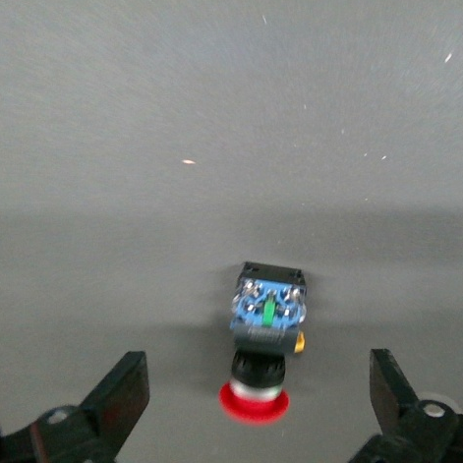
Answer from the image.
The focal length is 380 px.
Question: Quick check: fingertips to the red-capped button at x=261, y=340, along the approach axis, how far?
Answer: The red-capped button at x=261, y=340 is 2.4 cm ahead.

